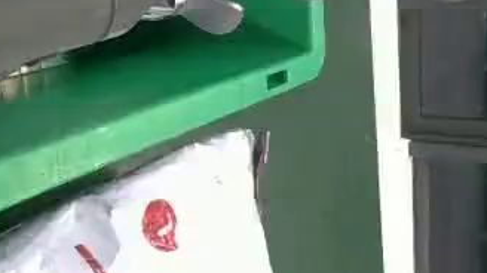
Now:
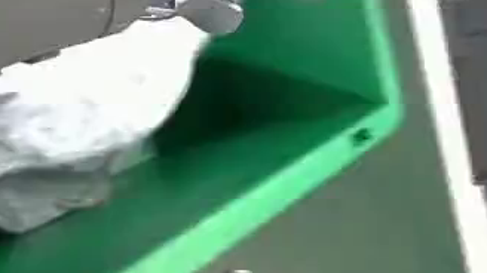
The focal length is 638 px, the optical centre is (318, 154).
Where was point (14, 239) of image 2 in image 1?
out of view
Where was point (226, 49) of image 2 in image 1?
out of view
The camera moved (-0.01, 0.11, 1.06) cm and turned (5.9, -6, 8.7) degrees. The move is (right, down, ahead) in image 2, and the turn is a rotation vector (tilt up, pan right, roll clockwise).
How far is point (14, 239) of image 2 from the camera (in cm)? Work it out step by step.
In image 1: out of view, so can't triangulate
Estimated depth ≈ 26.1 cm
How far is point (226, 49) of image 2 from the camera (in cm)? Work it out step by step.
In image 1: out of view, so can't triangulate
Estimated depth ≈ 39.5 cm
